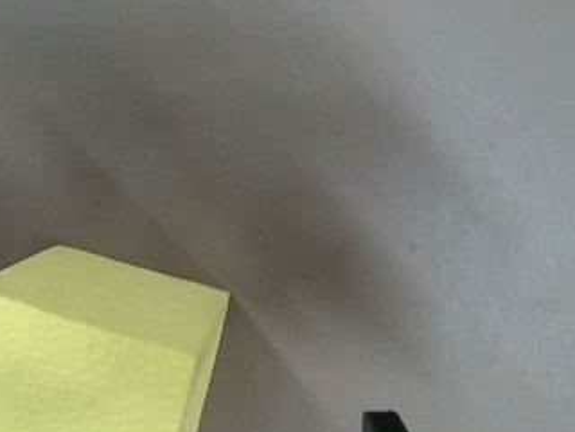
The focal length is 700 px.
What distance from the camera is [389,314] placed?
21.9 centimetres

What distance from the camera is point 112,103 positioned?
216mm

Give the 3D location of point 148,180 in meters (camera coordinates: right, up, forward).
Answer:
(-0.044, 0.011, 0.218)

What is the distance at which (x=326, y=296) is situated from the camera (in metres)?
0.220

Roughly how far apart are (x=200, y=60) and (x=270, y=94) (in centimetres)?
2.4

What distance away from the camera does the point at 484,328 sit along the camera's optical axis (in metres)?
0.218

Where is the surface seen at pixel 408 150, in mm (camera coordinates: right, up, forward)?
(36, 20, 213)

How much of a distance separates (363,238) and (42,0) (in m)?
0.127

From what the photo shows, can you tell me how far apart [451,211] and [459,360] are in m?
0.045

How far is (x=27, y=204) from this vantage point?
0.221m

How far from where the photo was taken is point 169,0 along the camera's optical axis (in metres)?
0.211

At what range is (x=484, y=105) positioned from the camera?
210 mm

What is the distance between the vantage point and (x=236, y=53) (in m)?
0.212

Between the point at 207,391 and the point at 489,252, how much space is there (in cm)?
9.6

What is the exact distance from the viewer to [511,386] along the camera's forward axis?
220 millimetres

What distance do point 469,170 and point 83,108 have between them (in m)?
0.121

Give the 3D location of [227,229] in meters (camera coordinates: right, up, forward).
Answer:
(-0.019, -0.004, 0.219)

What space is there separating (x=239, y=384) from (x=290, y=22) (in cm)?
11.4
